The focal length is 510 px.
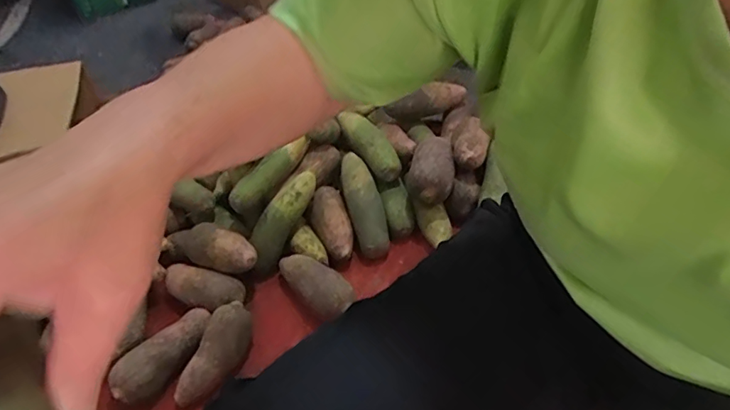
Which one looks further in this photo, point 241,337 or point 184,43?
point 184,43

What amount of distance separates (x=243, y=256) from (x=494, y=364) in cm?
56.0

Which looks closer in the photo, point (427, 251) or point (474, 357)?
point (474, 357)

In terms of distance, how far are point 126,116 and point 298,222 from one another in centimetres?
68.1

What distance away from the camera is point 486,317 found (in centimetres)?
36.9

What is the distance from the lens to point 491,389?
35.5 centimetres

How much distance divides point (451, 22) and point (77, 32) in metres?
1.790

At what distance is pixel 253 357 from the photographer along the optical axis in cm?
80.7

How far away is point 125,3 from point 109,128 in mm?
1882

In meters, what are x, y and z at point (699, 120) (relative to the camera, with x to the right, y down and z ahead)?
(0.133, -0.034, 0.204)

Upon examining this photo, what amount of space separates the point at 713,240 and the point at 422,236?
70.4 cm

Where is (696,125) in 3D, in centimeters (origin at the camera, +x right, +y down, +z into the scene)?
(13.4, -3.2, 20.5)

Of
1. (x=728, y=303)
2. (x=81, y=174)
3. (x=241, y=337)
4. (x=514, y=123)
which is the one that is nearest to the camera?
(x=81, y=174)

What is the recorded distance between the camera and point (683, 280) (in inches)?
9.72

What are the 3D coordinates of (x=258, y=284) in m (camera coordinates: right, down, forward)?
(-0.184, 0.136, 0.877)

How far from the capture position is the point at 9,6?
5.541 feet

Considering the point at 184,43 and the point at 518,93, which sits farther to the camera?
the point at 184,43

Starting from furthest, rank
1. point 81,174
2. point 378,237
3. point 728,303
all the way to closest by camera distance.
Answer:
point 378,237 > point 728,303 > point 81,174

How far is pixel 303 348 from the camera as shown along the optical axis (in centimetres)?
35.7

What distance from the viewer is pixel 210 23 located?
1667 mm

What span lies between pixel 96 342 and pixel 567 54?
0.785 ft

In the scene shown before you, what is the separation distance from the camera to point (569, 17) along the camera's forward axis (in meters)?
0.239

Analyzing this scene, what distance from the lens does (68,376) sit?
187 millimetres
